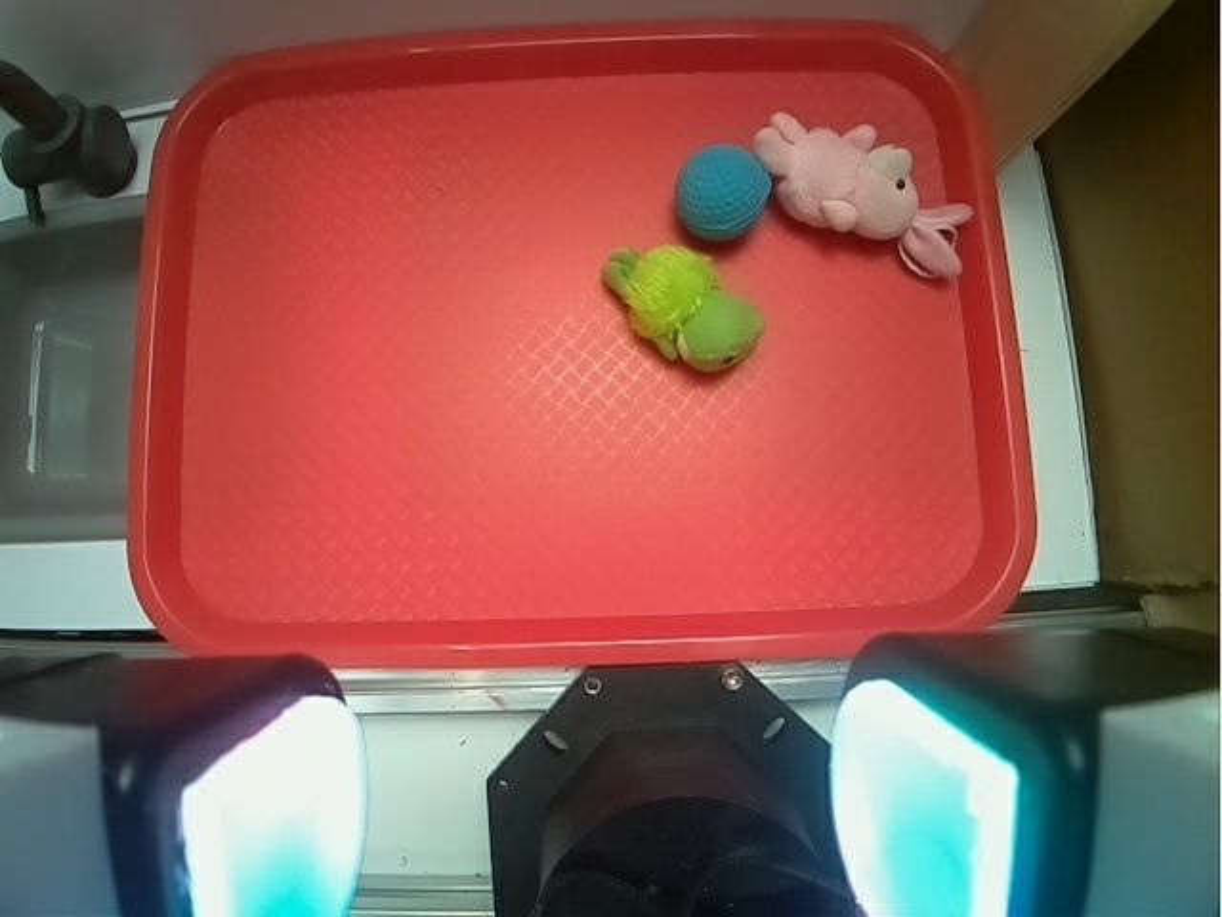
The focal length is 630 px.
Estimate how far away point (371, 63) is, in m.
0.31
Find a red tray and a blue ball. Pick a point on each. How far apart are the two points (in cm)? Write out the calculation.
Red tray: at (573, 595), depth ≈ 28.6 cm
Blue ball: at (722, 190), depth ≈ 27.0 cm
Offset across the image ≈ 19.0 cm
Depth offset = 28.6 - 27.0 = 1.6 cm
Total distance = sqrt(offset across the image^2 + depth offset^2) = sqrt(19.0^2 + 1.6^2) = 19.1 cm
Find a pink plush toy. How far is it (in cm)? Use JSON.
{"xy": [848, 186], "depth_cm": 27.2}
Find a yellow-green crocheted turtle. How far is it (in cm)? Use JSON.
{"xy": [686, 306], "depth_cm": 26.9}
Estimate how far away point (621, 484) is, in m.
0.29
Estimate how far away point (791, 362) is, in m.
0.29
